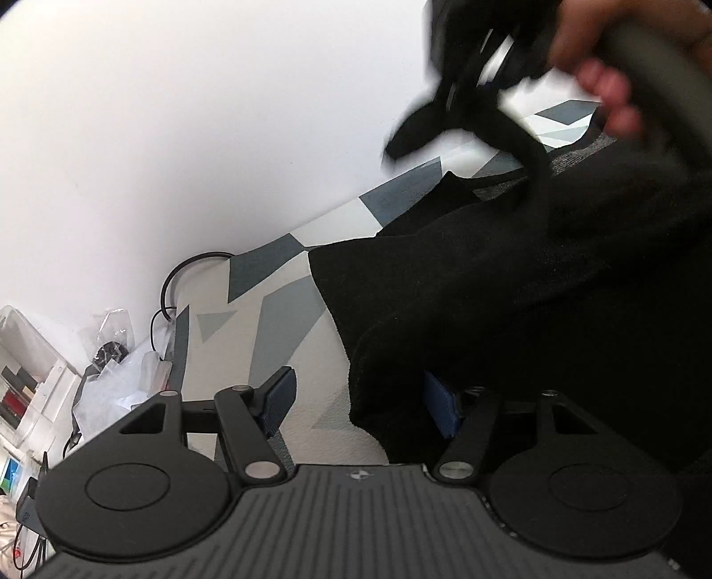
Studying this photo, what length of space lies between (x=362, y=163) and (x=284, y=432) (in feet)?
1.017

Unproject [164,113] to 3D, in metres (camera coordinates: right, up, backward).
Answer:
(-0.224, 0.210, -0.296)

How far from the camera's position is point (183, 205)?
36.5 cm

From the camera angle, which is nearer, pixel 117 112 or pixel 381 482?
pixel 381 482

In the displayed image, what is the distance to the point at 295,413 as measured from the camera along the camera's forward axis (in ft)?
0.664

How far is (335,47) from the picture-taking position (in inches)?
11.60

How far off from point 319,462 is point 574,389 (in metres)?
0.135

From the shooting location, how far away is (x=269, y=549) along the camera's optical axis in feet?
0.129

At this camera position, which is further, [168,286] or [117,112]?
[168,286]

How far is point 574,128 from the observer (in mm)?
288

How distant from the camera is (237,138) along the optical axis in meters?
0.335

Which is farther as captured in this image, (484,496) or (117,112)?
(117,112)

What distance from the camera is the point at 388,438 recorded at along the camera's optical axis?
144 mm

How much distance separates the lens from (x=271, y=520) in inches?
1.80

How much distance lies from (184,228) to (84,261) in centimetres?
18.6

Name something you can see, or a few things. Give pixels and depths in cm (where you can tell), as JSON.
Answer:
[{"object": "plain white wall", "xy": [200, 133], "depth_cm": 32.1}, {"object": "looped black cable", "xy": [175, 271]}, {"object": "cloth", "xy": [400, 311]}, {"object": "black garment", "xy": [511, 290]}]

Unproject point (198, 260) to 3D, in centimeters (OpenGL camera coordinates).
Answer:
(-21.1, 4.5, -40.6)

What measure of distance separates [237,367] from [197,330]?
11.5 centimetres
